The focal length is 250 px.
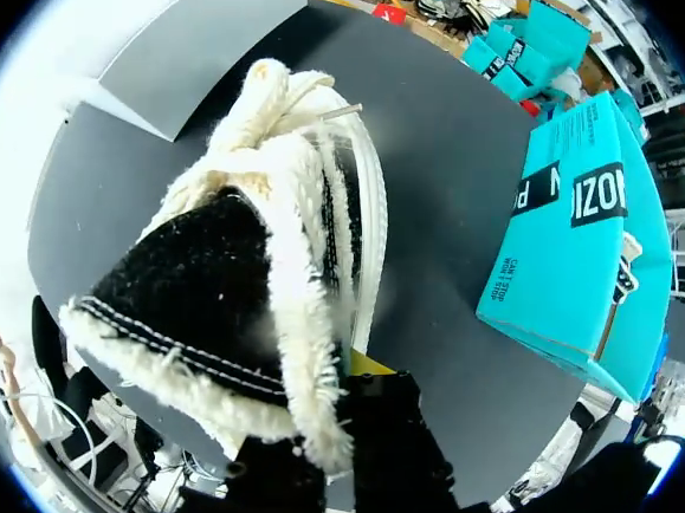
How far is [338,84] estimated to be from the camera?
0.234m

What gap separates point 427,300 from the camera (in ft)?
0.784

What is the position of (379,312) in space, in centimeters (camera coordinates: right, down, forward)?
(3.6, 5.4, 23.6)

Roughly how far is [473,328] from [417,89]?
0.286 m

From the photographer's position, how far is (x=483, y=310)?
22.8cm

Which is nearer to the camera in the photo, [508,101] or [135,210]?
[135,210]

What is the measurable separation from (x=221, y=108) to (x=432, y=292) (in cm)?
31.0

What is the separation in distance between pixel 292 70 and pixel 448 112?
192mm

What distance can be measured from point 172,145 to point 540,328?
1.334 ft

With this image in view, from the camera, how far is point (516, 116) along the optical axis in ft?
0.820

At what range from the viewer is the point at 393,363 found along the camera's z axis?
23.6cm

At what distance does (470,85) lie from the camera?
24.5 cm

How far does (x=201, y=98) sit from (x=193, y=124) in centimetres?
3.6

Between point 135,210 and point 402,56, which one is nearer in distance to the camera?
point 135,210

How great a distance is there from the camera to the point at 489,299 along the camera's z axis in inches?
8.91

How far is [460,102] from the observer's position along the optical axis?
244 millimetres

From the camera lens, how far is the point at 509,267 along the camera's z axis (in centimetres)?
21.4

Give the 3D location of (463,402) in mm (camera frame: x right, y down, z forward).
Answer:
(149, 179, 241)

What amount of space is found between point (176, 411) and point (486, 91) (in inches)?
23.50

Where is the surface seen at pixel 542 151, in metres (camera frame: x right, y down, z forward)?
(0.243, -0.129, 0.210)
